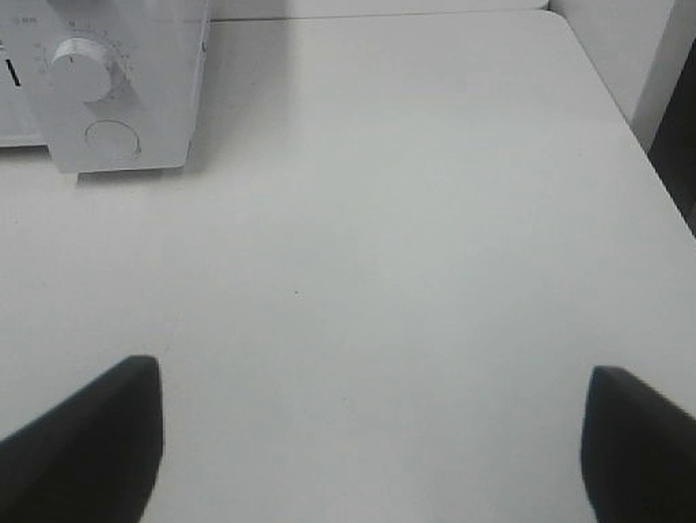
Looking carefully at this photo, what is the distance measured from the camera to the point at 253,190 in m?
0.510

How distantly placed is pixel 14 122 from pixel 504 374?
1.192 ft

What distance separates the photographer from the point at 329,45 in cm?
64.1

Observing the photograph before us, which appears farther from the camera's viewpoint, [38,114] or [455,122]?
[455,122]

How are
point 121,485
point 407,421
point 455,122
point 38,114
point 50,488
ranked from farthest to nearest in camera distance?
point 455,122 > point 38,114 > point 407,421 > point 121,485 > point 50,488

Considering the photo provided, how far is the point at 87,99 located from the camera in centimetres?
44.3

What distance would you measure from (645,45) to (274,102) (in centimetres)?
30.7

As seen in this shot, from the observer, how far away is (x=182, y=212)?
1.626 ft

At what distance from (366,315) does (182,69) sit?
23.7 cm

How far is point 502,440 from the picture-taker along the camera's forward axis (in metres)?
0.369

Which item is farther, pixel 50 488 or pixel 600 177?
pixel 600 177

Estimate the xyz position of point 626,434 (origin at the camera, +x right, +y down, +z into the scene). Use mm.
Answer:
(43, 27, 105)

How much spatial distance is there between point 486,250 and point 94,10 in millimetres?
291

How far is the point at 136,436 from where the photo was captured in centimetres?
10.8

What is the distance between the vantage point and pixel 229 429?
38.1cm

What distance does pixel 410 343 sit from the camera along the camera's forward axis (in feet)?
1.355

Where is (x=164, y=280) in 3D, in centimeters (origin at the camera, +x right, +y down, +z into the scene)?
(-12.0, 1.2, 45.3)

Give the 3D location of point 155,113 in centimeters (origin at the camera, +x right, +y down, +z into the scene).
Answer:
(-13.3, -10.2, 47.3)

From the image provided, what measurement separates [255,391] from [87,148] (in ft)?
0.735

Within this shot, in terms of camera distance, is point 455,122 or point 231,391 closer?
point 231,391

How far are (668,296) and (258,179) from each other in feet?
0.984

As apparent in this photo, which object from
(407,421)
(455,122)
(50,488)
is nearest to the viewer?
(50,488)

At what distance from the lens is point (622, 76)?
22.40 inches
